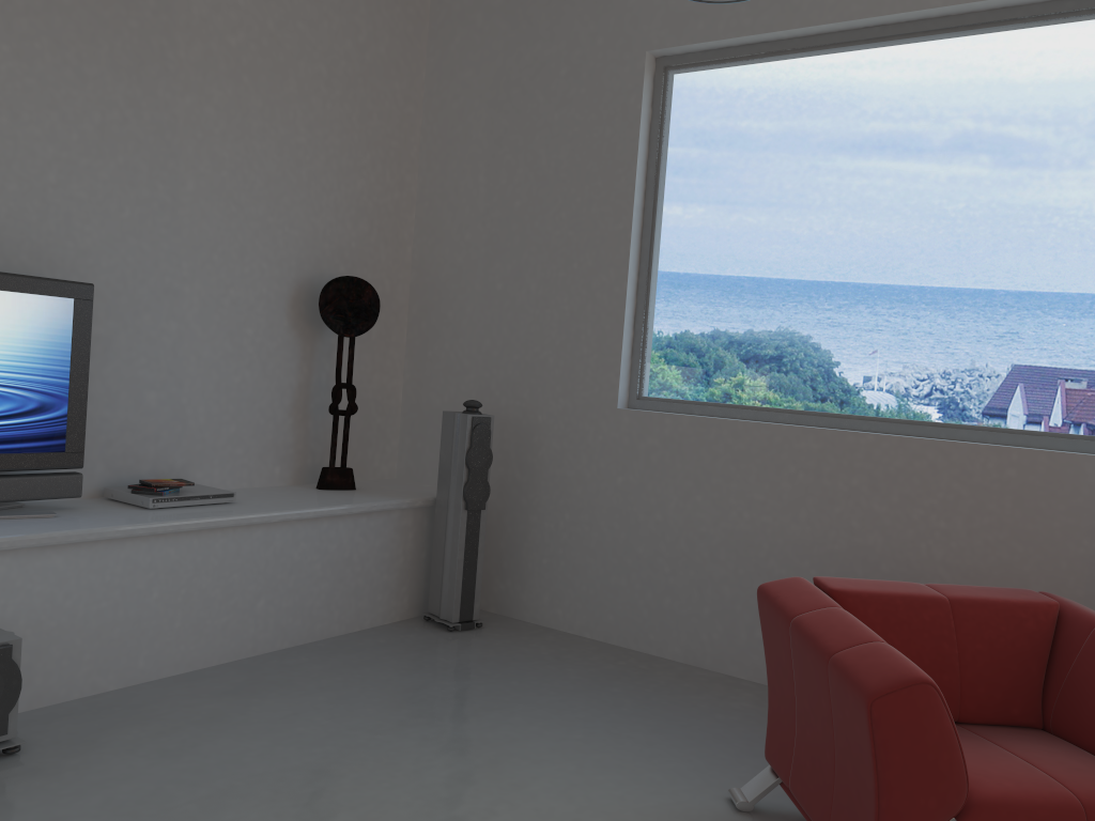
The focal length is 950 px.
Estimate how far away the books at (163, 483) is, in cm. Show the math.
Opposite edges: (138, 483), (194, 483)
Actual size: about 24.7 cm
Size in the image = 194 - 138 = 56 px
Depth = focal length * actual size / size in the image = 950 * 24.7 / 56 = 419.0 cm
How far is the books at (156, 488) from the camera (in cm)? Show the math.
Opposite edges: (128, 488), (185, 486)
Actual size: about 24.9 cm
Size in the image = sqrt((185 - 128)^2 + (488 - 486)^2) = 57 px
Depth = focal length * actual size / size in the image = 950 * 24.9 / 57 = 415.0 cm
